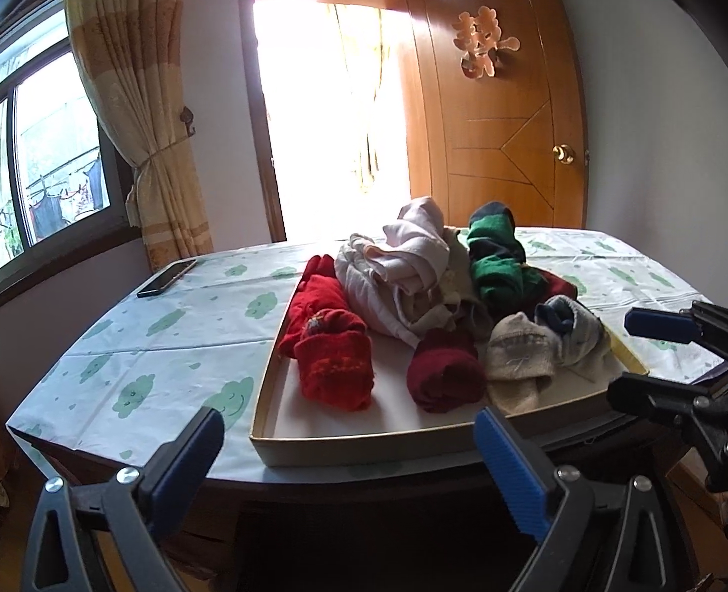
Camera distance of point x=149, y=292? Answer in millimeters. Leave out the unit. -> 484
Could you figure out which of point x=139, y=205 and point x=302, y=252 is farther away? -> point x=139, y=205
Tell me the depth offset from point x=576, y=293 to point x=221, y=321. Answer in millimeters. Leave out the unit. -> 97
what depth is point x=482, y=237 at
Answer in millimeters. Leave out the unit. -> 317
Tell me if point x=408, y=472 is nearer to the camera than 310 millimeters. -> Yep
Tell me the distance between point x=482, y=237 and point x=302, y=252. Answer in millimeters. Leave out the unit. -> 367
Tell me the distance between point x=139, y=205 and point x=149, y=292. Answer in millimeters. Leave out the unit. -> 576
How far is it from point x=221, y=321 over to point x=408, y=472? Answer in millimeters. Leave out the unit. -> 297
